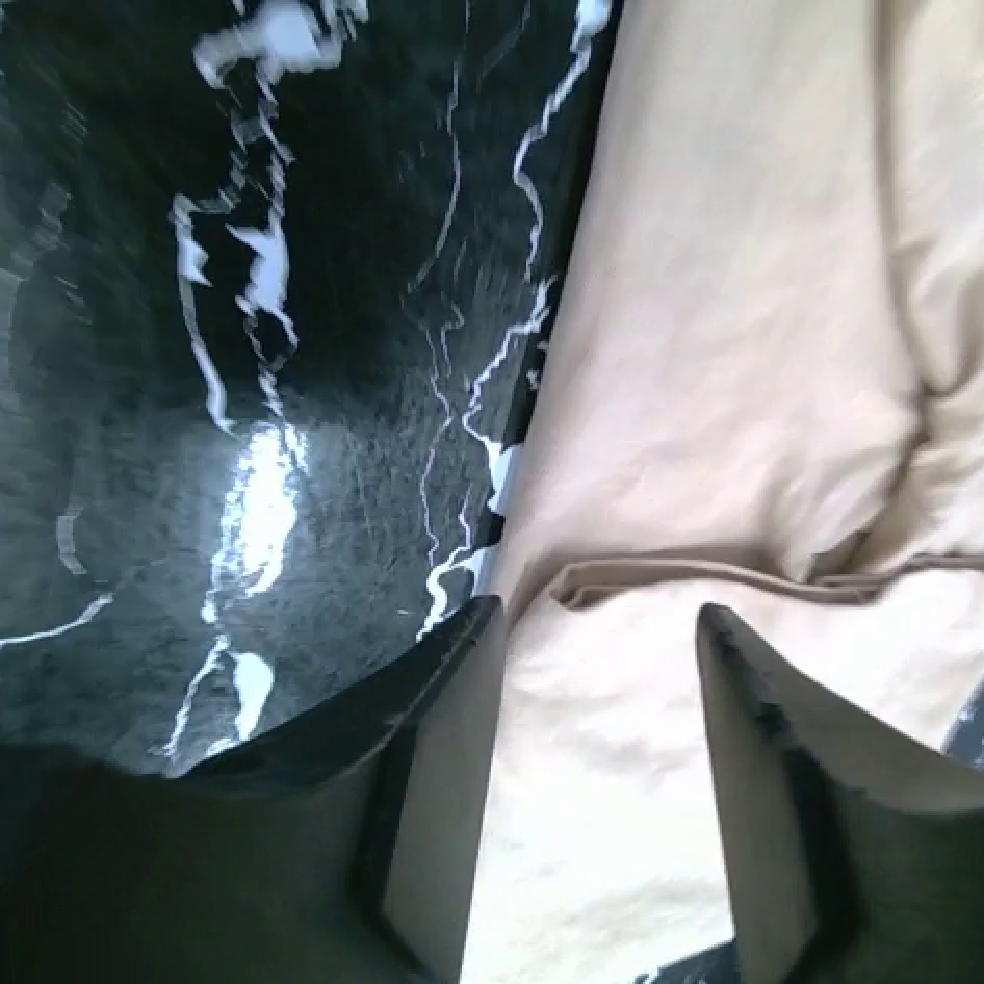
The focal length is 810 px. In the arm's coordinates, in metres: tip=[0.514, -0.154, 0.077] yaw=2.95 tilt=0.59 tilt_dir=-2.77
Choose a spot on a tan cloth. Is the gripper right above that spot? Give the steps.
Tan cloth: pixel (887, 234)
Going straight down, the gripper lands at: (478, 469)
Gap right in the image ≈ 0.115 m
Gap up in the image ≈ 0.045 m
Image right, in the arm's axes = (cos(yaw), sin(yaw)) = (cos(2.95), sin(2.95)) = (-0.982, 0.190)
Image up, in the arm's axes = (-sin(yaw), cos(yaw)) = (-0.190, -0.982)
Move = gap right · image right + gap up · image up = 0.115 · (-0.982, 0.190) + 0.045 · (-0.190, -0.982) = (-0.121, -0.022) m
New position = tip + move = (0.514, -0.154) + (-0.121, -0.022) = (0.393, -0.176) m
Length of the move = √((-0.121)² + (-0.022)²) = 0.123 m
Lined up (within 0.02 m)? 0.123 ≥ 0.02, so no
